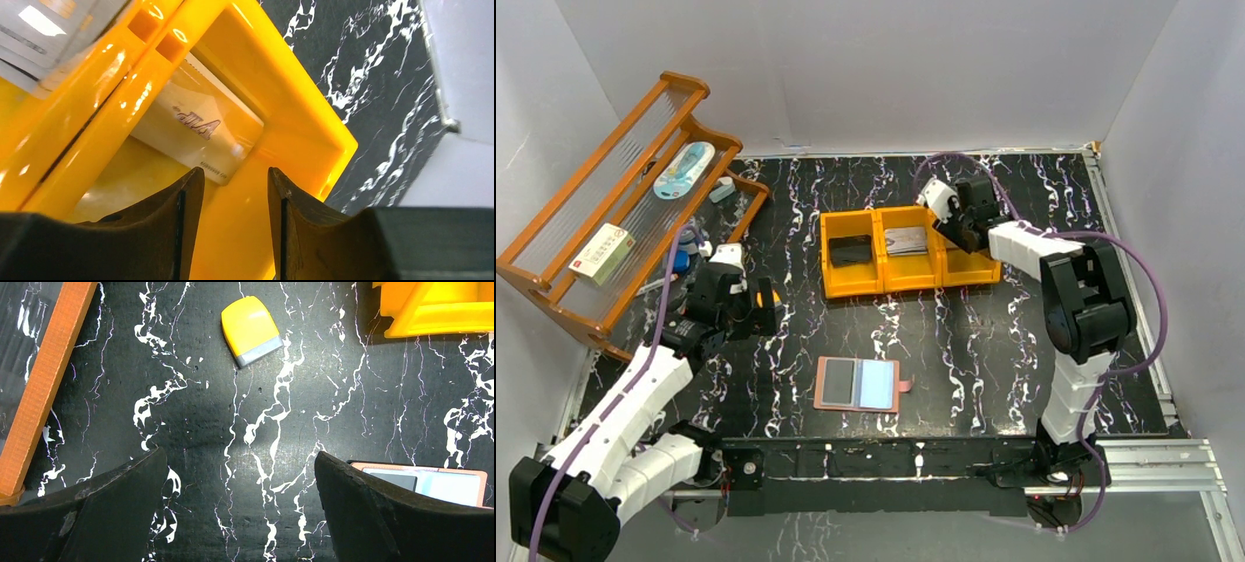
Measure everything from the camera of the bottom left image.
What's the minimum gripper opening that fits around the yellow block near (251, 330) in cm?
About 4.5 cm
